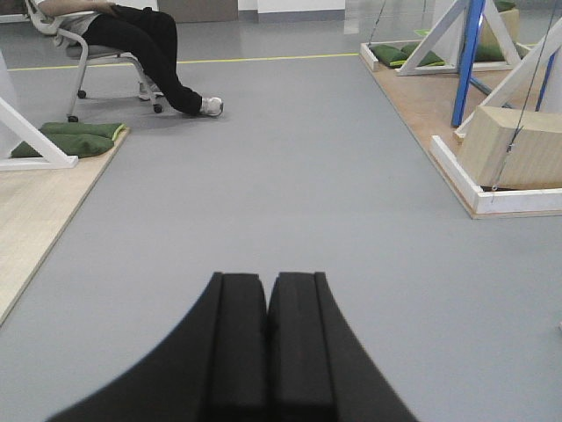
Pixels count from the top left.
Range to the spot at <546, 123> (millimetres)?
1578 mm
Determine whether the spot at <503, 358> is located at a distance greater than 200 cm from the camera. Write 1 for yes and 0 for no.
0
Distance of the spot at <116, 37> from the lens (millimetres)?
2375 mm
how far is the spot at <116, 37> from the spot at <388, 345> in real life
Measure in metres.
2.088 m
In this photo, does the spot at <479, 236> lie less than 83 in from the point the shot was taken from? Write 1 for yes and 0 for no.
1
